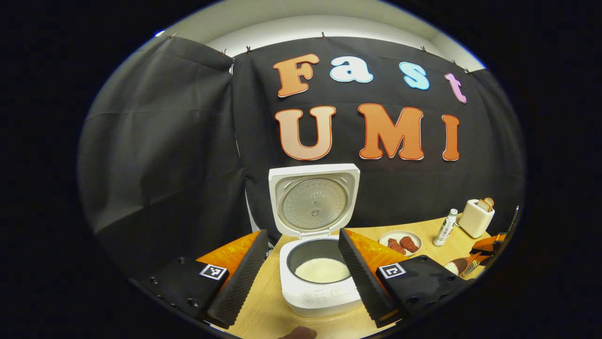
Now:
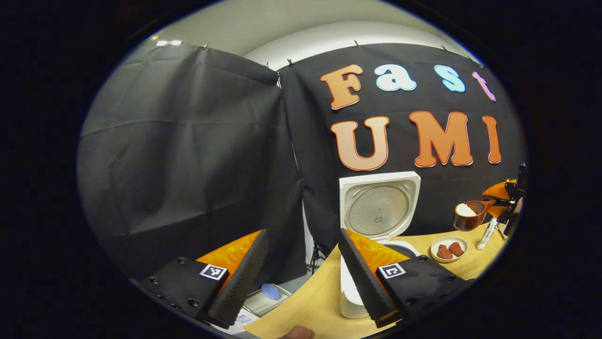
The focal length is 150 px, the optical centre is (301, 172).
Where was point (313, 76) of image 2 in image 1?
[267, 63]
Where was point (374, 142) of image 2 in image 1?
[318, 131]
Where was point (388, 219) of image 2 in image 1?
[326, 213]
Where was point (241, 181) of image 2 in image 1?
[179, 172]
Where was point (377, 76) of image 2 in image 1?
[333, 66]
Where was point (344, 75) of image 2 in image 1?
[298, 64]
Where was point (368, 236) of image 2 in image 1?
[306, 229]
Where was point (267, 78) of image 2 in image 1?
[220, 65]
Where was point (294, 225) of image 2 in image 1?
[237, 216]
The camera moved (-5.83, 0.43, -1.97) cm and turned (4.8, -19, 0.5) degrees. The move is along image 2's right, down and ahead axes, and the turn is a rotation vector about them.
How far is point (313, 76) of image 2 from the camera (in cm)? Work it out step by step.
In image 1: (267, 63)
Lens distortion: too large to triangulate
Depth by eye ≈ 83.8 cm
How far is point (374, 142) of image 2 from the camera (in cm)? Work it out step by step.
In image 1: (318, 131)
Lens distortion: too large to triangulate
Depth by eye ≈ 67.3 cm
